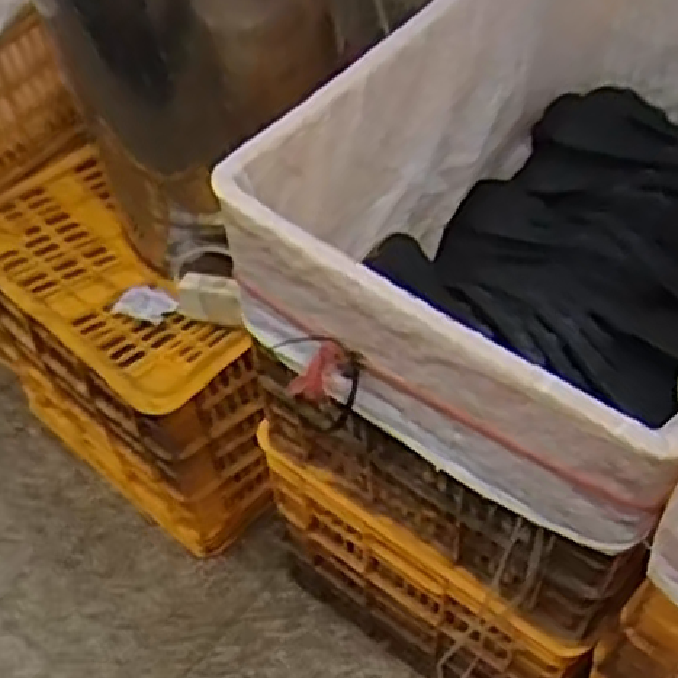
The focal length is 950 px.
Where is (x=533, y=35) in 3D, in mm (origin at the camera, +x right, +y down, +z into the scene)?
(243, -372, 1214)

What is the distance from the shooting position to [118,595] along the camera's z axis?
142.9 centimetres

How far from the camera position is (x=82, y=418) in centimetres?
150.7

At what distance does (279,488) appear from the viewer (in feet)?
4.00

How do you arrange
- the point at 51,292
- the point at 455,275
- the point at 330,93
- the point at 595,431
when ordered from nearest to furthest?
1. the point at 595,431
2. the point at 330,93
3. the point at 455,275
4. the point at 51,292

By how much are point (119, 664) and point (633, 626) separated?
0.82m

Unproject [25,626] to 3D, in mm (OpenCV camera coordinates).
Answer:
(-474, 436, 1432)

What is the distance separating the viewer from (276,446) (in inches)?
45.08

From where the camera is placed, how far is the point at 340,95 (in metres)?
0.90

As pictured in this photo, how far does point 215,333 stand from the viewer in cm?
129.0

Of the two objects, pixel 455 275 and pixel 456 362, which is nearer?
pixel 456 362

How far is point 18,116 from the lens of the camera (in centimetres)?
146.9

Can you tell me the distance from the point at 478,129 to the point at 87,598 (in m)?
0.88

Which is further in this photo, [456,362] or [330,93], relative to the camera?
[330,93]

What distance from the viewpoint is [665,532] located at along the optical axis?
70.9cm

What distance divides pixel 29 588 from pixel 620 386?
0.99 metres

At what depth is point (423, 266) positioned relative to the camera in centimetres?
102.0

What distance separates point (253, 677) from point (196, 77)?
0.81 m

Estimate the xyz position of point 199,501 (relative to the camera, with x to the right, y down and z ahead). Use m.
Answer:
(-0.205, 0.242, 1.404)

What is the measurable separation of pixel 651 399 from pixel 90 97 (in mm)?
762

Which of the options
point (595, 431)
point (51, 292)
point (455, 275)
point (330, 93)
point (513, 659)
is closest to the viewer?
point (595, 431)

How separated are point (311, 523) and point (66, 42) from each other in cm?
64.1

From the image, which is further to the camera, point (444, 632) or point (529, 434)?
point (444, 632)
